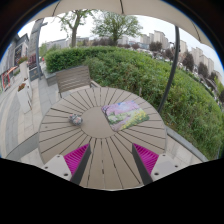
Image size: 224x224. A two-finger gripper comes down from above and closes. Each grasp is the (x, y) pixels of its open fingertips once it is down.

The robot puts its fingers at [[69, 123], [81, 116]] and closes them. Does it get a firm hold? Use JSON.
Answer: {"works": true}

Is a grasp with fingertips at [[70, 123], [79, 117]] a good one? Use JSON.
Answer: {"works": true}

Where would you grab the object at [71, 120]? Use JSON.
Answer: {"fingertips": [[71, 125], [82, 117]]}

